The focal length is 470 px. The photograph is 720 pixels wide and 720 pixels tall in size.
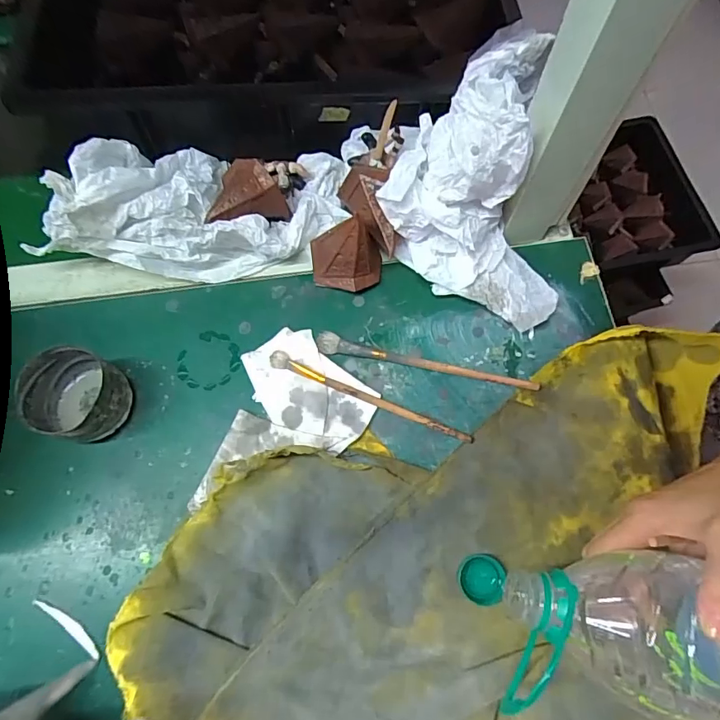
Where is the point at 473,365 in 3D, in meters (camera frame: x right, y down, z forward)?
(0.094, 0.004, 0.393)

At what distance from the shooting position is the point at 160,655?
31.5cm

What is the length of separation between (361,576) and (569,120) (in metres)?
0.333

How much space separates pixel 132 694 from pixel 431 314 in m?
0.351

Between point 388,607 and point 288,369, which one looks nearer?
point 388,607

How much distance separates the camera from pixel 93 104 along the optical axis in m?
0.385

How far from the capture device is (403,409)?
375mm

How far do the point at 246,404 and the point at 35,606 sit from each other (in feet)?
0.666

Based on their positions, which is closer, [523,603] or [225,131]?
[523,603]

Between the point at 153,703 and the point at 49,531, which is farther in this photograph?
the point at 49,531

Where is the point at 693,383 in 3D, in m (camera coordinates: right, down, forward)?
(0.299, 0.021, 0.423)

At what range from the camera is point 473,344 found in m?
0.398

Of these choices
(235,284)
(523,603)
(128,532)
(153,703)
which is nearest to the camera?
(523,603)

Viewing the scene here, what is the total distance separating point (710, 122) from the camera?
136.0 centimetres

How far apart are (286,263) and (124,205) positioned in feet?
0.450

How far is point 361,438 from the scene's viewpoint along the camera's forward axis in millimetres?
373

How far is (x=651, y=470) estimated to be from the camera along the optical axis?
0.360m

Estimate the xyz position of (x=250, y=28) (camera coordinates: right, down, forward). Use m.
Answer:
(-0.109, -0.330, 0.472)

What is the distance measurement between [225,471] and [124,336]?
0.153 m

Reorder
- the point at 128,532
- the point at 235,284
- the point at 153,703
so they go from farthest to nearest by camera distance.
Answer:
the point at 235,284, the point at 128,532, the point at 153,703

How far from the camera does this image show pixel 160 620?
1.057ft

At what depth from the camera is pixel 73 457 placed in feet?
1.206

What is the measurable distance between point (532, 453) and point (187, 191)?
352mm
